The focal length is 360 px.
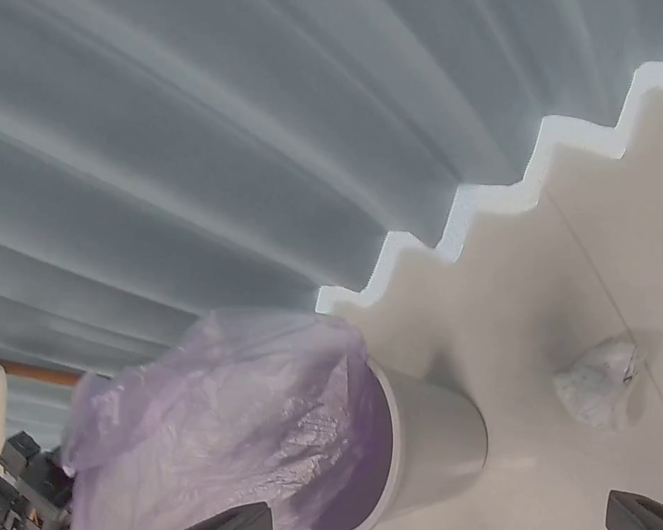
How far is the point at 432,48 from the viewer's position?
39.3 centimetres

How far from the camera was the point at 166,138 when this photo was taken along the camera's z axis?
1.727 feet

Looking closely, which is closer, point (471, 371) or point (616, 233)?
point (616, 233)

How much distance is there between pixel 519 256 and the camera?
20.49 inches

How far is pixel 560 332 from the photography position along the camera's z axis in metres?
0.425

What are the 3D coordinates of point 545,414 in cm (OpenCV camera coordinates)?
(27.8, 19.6, 39.7)

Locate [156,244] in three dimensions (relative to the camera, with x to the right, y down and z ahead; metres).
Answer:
(-0.319, -0.043, 0.669)

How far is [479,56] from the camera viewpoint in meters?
0.428

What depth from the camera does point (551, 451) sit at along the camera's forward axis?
369 millimetres

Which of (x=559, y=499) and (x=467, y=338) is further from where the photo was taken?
(x=467, y=338)

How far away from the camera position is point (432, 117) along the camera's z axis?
1.658ft

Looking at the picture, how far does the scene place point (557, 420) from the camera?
0.381m

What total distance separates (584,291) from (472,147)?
275 mm

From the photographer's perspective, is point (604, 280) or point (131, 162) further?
point (131, 162)

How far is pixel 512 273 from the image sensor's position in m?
0.522

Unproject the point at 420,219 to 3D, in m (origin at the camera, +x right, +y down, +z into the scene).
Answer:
(0.147, -0.079, 0.610)

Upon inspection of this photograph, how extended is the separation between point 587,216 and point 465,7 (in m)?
0.338

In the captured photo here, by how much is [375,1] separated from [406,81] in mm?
122

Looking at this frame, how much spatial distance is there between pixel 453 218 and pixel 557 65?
1.045ft

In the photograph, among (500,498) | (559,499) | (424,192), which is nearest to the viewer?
(559,499)

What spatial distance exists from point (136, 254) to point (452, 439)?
1.969 feet

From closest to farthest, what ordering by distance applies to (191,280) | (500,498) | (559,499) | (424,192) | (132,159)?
(559,499) < (500,498) < (132,159) < (424,192) < (191,280)

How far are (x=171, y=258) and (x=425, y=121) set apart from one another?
498 mm
